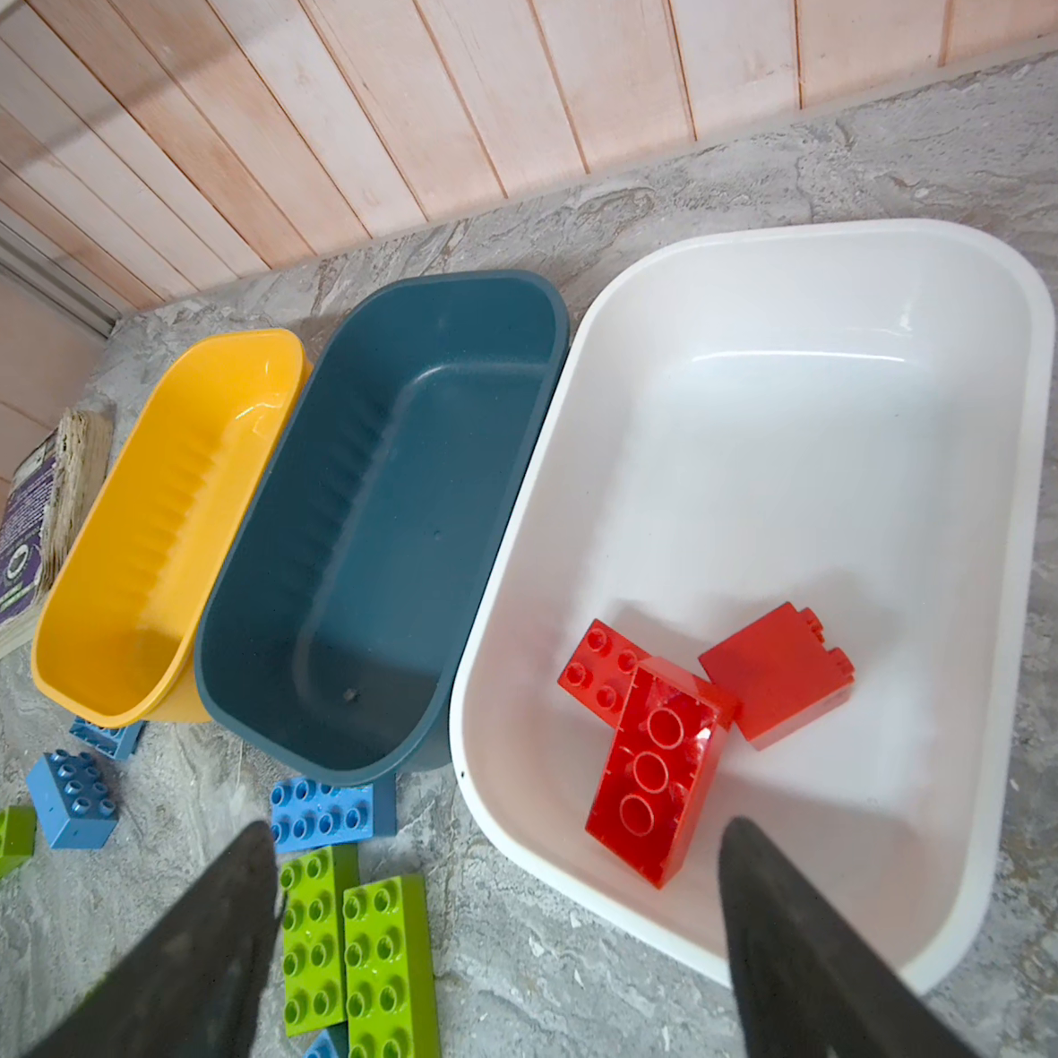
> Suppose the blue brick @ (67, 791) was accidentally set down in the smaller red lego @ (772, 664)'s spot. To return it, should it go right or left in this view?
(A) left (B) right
(A) left
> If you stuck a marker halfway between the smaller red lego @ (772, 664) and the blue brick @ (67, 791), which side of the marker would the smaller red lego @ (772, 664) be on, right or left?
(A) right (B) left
(A) right
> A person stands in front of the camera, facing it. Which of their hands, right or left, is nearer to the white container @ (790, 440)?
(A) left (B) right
(A) left
